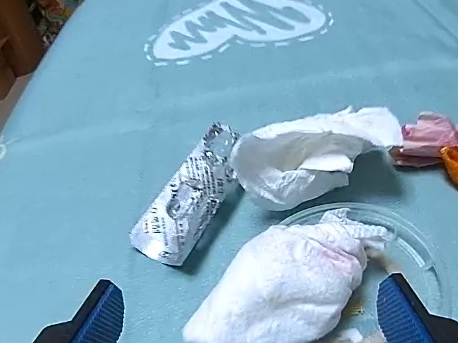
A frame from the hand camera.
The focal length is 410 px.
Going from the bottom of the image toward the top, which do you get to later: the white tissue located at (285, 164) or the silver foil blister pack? the white tissue
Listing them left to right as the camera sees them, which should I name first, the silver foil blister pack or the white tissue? the silver foil blister pack
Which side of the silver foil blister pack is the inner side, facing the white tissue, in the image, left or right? right
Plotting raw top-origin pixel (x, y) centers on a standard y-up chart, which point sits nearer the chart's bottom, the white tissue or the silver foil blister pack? the white tissue
